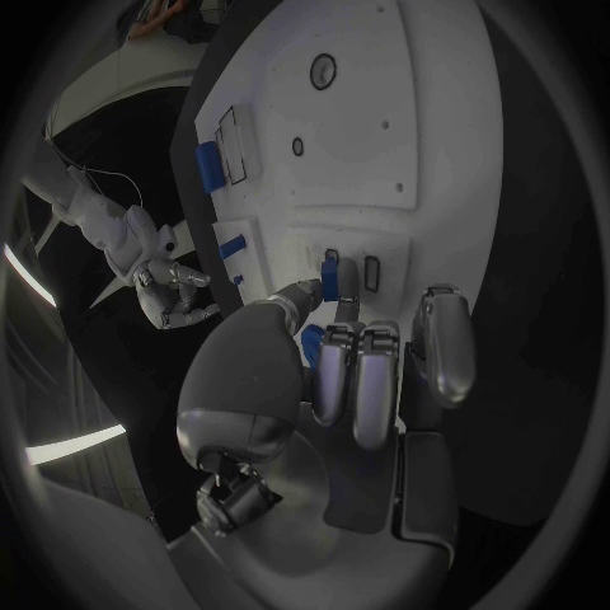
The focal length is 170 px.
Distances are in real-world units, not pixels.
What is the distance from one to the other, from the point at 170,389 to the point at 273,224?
144.1 centimetres

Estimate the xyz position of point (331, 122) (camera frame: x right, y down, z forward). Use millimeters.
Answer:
(15, -97, 89)

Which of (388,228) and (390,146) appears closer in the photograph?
(390,146)

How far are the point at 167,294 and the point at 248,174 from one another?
9.25 inches

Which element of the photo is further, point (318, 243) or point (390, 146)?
point (318, 243)

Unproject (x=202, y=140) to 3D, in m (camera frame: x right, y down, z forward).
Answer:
(-0.185, -0.234, 0.217)

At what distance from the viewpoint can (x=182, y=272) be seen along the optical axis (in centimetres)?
25.5

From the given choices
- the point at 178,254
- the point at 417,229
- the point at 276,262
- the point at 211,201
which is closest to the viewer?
the point at 417,229

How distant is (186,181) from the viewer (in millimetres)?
376

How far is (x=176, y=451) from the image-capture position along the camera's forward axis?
2.549 feet

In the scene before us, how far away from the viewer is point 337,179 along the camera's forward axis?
0.107m

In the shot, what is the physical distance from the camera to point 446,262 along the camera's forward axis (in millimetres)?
87

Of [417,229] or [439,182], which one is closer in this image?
[439,182]

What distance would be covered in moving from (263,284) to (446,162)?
22.6 cm

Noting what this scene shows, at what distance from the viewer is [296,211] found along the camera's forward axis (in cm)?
15.7

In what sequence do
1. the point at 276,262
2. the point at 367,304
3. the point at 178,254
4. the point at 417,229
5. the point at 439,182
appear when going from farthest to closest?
the point at 178,254
the point at 276,262
the point at 367,304
the point at 417,229
the point at 439,182

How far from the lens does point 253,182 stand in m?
0.181

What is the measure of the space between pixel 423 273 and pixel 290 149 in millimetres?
127

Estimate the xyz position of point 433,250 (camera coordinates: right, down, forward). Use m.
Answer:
(0.080, -0.028, 0.090)

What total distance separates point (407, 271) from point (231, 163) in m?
0.201

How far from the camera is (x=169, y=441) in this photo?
0.804 metres

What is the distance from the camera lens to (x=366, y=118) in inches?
2.94

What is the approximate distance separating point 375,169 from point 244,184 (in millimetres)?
175
